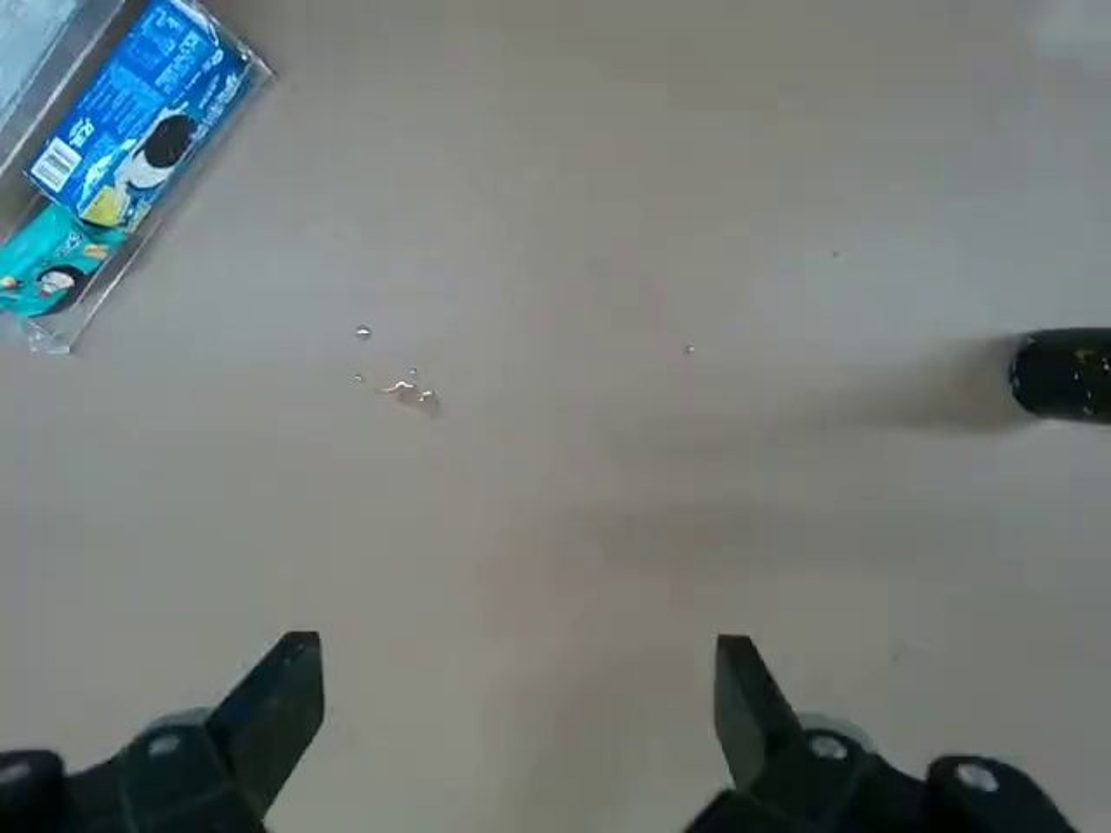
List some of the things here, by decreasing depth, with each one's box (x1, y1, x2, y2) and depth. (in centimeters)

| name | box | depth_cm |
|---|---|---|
| black cylindrical bottle | [1010, 328, 1111, 423] | 59.3 |
| clear plastic tray | [0, 0, 273, 354] | 51.6 |
| blue tissue pack | [28, 0, 252, 231] | 51.6 |

